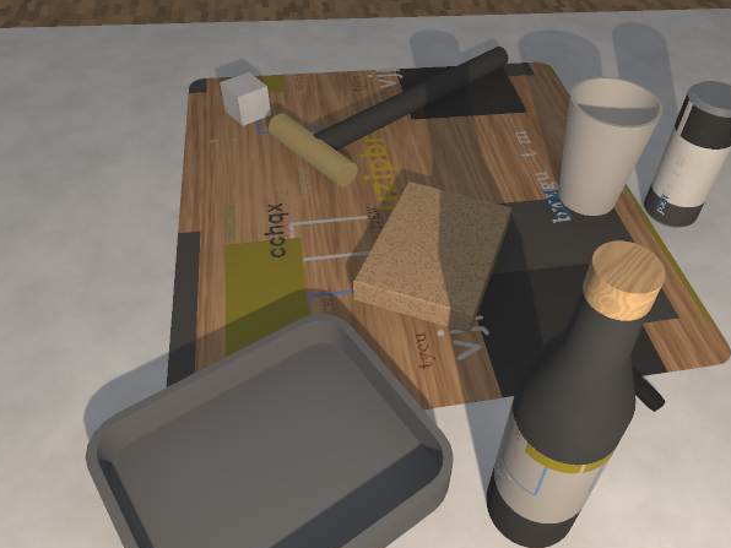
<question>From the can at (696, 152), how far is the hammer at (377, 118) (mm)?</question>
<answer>322</answer>
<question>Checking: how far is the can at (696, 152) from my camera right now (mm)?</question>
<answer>540</answer>
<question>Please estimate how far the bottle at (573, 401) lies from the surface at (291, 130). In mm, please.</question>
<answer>460</answer>
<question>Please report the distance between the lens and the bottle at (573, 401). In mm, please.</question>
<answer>297</answer>
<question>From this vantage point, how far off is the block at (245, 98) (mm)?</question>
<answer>700</answer>
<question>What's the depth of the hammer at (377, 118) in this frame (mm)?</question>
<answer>694</answer>
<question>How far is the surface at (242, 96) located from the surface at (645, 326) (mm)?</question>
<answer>463</answer>
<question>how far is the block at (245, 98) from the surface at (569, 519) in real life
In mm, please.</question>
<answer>523</answer>
